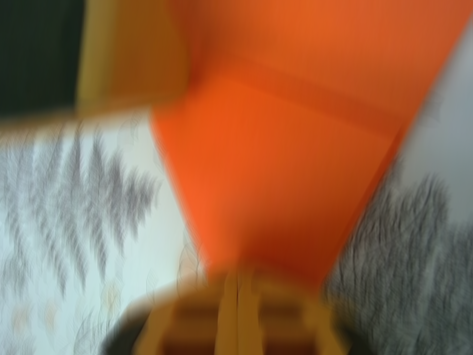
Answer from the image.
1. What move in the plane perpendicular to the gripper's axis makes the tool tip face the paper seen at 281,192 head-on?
Right: 12 millimetres, then up: 31 millimetres
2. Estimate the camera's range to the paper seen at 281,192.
Around 83 millimetres
